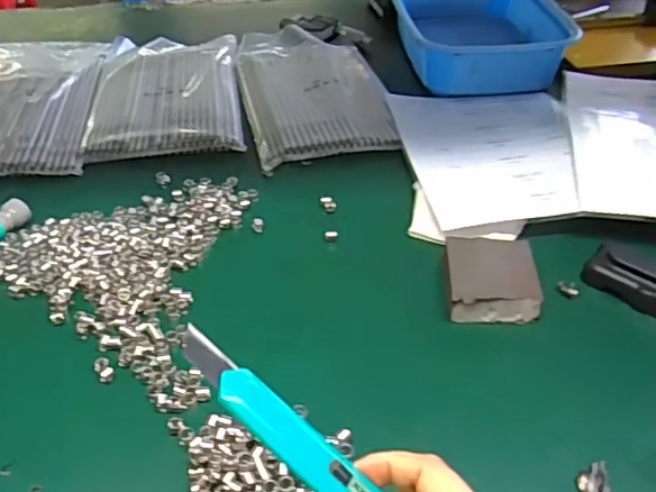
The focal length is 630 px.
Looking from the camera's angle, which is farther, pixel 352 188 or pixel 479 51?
pixel 479 51

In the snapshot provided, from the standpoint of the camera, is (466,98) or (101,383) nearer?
(101,383)

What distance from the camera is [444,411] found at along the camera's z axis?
1.499ft

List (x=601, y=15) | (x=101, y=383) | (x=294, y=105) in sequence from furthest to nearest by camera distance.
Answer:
(x=601, y=15), (x=294, y=105), (x=101, y=383)

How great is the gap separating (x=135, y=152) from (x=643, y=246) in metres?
0.529

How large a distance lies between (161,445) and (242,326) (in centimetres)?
12.2

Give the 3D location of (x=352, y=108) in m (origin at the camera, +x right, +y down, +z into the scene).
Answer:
(0.029, -0.166, 0.763)

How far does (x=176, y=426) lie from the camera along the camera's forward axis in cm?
42.1

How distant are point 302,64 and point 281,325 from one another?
47.4cm

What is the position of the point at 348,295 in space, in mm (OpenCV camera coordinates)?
(18, 43, 542)

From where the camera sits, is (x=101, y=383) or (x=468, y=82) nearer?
(x=101, y=383)

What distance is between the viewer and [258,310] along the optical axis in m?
0.524

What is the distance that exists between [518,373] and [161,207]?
367 millimetres

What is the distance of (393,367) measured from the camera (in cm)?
47.7

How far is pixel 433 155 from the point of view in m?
0.694

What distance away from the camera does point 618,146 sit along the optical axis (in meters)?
0.827

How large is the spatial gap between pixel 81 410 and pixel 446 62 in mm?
593

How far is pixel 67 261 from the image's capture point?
556 millimetres

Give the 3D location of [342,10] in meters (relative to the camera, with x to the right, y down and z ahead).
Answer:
(0.025, -0.428, 1.145)

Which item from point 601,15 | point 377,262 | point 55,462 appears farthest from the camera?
point 601,15

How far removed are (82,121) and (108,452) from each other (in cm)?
47.3

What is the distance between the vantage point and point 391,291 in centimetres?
54.0

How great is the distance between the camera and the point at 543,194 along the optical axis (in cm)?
60.8
